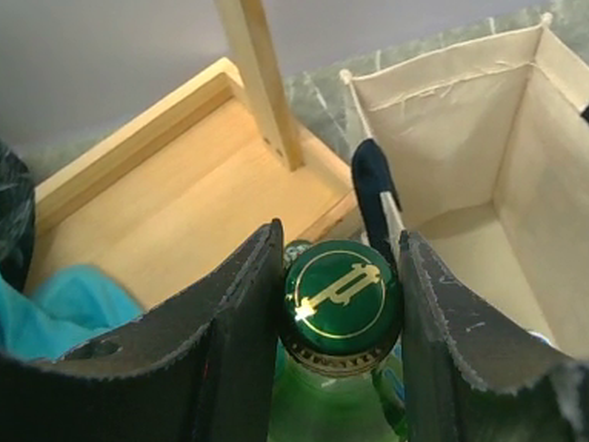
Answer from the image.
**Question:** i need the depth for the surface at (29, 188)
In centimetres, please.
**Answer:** The camera is 61.7 cm from the surface at (29, 188).

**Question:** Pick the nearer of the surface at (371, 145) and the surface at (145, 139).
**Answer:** It's the surface at (371, 145).

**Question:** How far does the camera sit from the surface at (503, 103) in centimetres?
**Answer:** Maybe 41.9 cm.

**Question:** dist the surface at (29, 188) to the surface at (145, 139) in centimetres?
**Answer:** roughly 11.8 cm

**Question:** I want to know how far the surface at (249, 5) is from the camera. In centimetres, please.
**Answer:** Its depth is about 43.1 cm.

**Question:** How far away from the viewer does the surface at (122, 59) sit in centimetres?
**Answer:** I'd estimate 63.1 cm.

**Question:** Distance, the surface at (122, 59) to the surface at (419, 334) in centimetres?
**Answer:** Estimated: 60.9 cm.

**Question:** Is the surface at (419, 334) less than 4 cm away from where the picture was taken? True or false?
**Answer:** false

